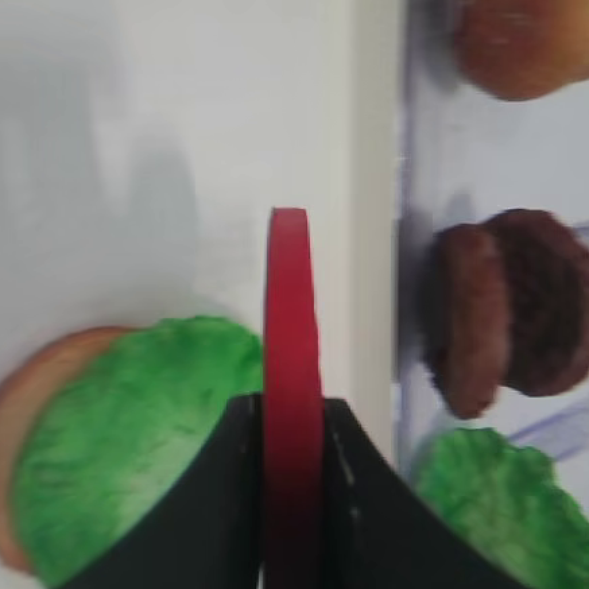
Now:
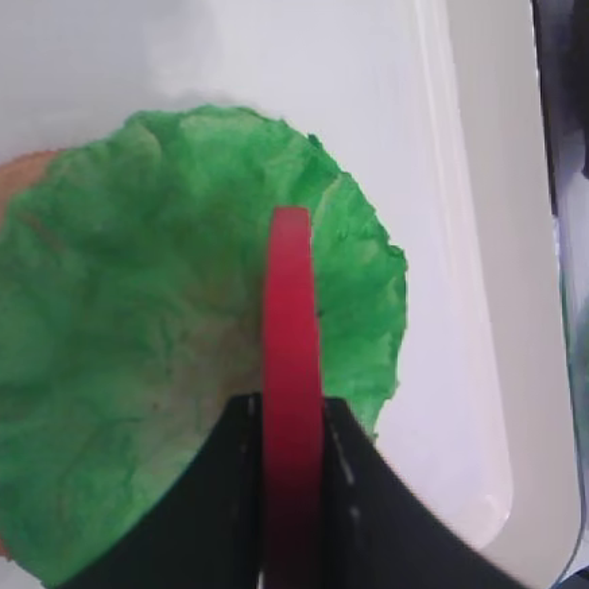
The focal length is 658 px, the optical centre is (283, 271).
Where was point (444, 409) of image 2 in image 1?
hidden
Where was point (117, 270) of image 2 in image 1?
[135, 402]
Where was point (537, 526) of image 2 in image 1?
out of view
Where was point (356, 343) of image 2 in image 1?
hidden
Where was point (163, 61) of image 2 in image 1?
[175, 275]
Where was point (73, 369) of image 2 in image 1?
[99, 458]
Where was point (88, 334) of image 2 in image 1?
[111, 438]
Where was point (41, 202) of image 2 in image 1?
[103, 362]
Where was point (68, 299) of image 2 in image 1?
[105, 417]
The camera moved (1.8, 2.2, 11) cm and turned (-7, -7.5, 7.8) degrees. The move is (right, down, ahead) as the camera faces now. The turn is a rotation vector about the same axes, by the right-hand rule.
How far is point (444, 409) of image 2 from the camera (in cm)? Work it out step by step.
Same point in image 1: hidden, so can't triangulate
Depth by eye ≈ 22.5 cm
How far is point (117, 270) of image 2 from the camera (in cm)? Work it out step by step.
Same point in image 1: (135, 402)
Lens distortion: small
Without the rotation = (135, 402) rotated by (7, 7.5, -7.8) degrees = (238, 331)
Parallax in x = 238 - 117 = 121 px
Pixels from centre = 238 - 283 = -45 px
Depth = (focal length × move right - pixels from centre × move ahead) / parallax = (658 × 1.8 - (-45) × 11) / 121 = (1184.4 - (-495)) / 121 = 1679.4 / 121 = 13.9 cm
